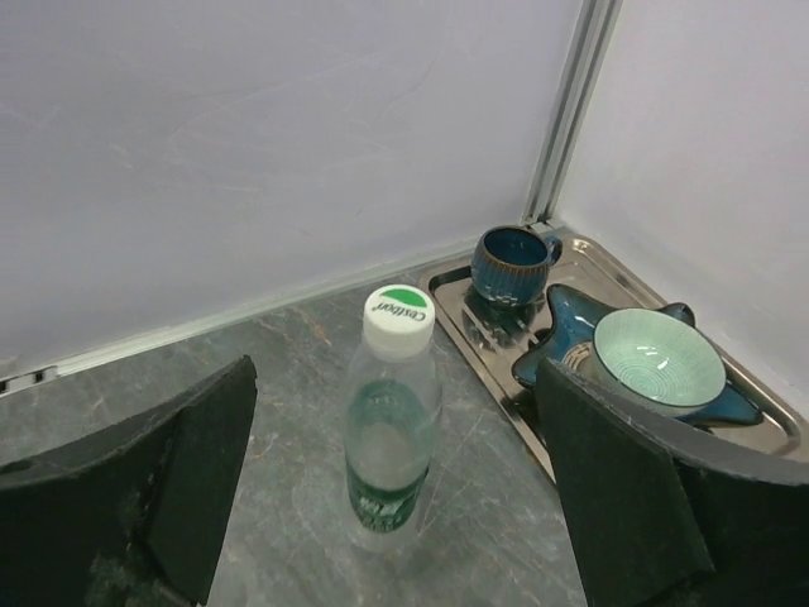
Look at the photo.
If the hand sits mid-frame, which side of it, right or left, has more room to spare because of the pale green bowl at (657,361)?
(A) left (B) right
A
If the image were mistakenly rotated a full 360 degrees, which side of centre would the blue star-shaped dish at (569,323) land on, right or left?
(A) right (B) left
A
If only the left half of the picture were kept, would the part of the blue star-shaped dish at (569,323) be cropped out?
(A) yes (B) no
A
